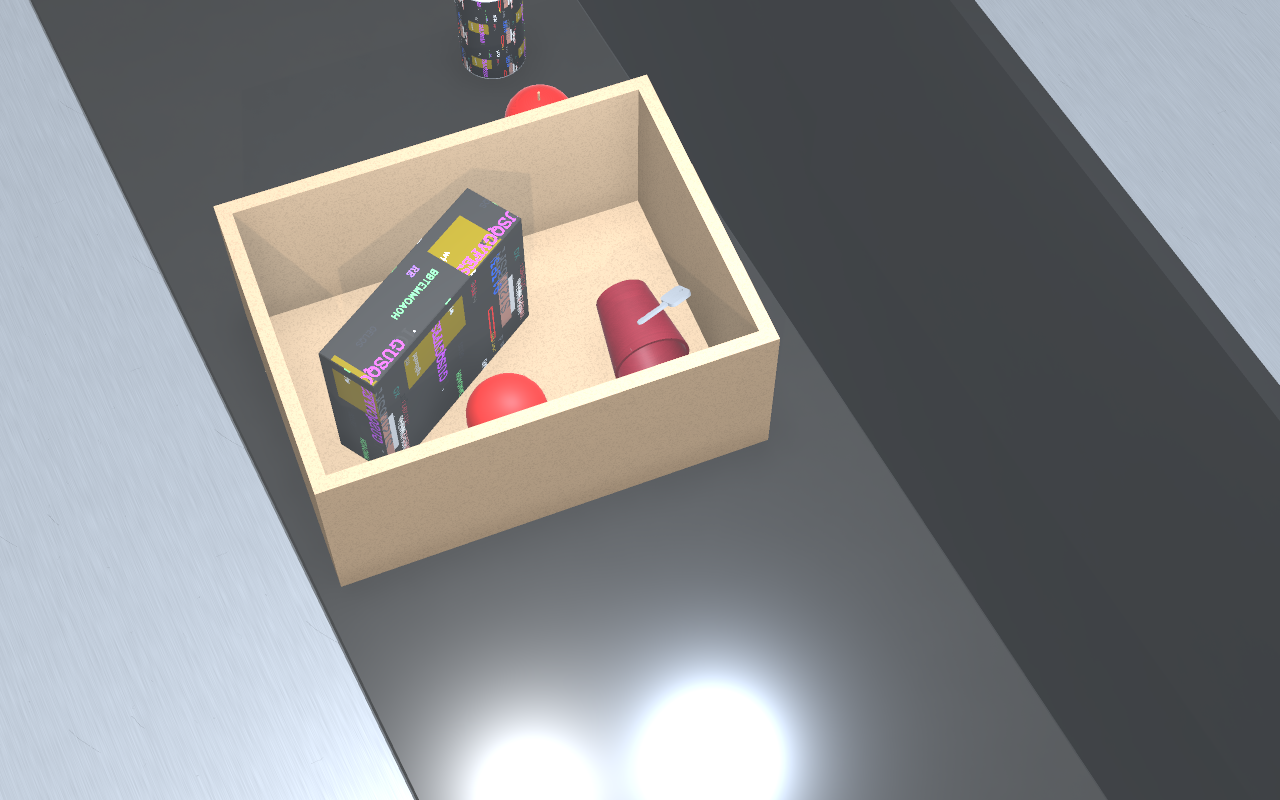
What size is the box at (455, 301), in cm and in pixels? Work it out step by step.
True size: about 24.0 cm
Edges: (338, 432), (521, 229)
Apparent size = sqrt((521 - 338)^2 + (432 - 229)^2) = 273 px
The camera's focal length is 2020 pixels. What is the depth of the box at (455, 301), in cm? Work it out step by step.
Distance = focal length * true size / apparent size = 2020 * 24.0 / 273 = 177.6 cm
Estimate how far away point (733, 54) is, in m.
2.391
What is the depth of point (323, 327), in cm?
187.2
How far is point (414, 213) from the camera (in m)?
1.829
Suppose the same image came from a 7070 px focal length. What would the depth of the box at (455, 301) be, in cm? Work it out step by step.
Distance = focal length * true size / apparent size = 7070 * 24.0 / 273 = 621.5 cm
